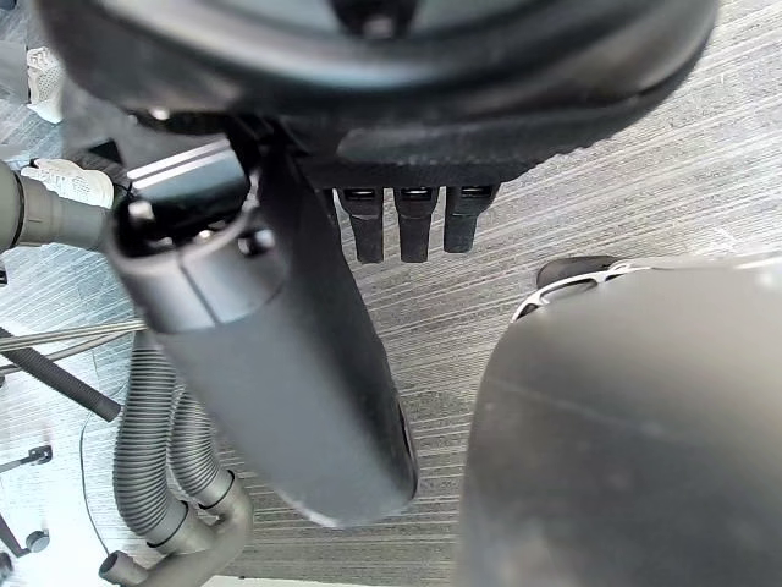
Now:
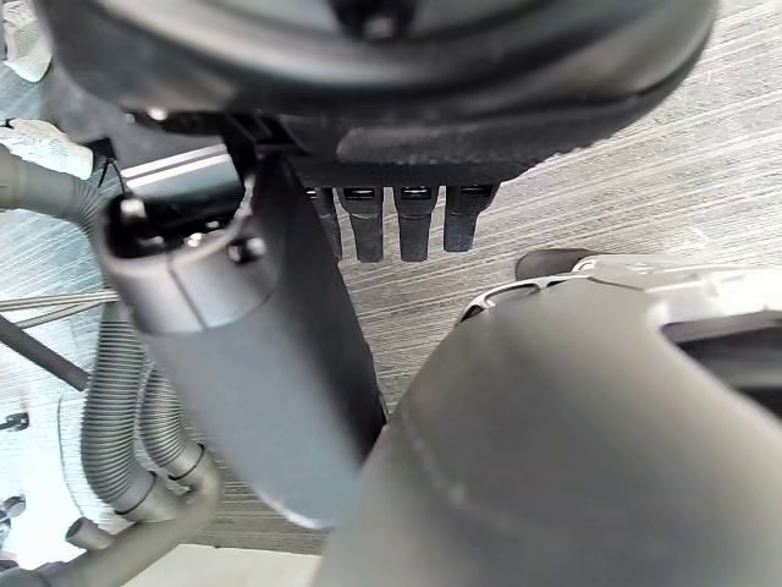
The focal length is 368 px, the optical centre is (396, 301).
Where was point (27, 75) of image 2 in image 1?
[49, 117]
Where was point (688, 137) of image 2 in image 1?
[705, 139]
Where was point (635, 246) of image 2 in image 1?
[660, 250]
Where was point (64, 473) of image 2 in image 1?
[86, 506]
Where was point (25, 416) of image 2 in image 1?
[47, 449]
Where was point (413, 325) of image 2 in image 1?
[435, 341]
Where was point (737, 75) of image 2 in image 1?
[750, 75]
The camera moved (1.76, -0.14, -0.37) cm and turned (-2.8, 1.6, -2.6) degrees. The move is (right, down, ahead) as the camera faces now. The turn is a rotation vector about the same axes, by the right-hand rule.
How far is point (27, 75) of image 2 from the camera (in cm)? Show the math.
Same point in image 1: (49, 117)
Lens distortion: too large to triangulate
Estimated depth ≈ 89.8 cm
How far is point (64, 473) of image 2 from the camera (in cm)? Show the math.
Same point in image 1: (86, 506)
Lens distortion: small
With the camera's turn undone = (86, 506) rotated by (2.8, -1.6, 2.6) degrees = (67, 473)
Disparity in x = 67 − 64 = 3 px, too small to triangulate
Estimated depth ≈ 106.4 cm
